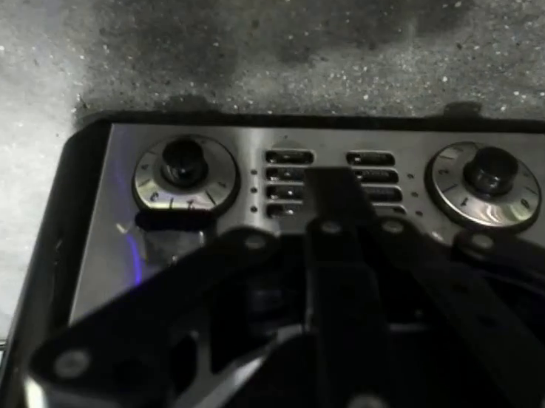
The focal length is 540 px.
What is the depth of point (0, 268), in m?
0.45
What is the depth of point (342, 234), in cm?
12.5
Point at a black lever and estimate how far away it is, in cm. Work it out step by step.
Pixel: (176, 221)
Endpoints: (135, 220), (215, 222)
Size in the image = √((215 − 135)² + (222 − 220)²) = 80 px
Real size ≈ 3.5 cm
Distance = focal length × real size / size in the image = 540 × 3.5 / 80 = 23.6 cm
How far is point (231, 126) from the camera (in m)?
0.30
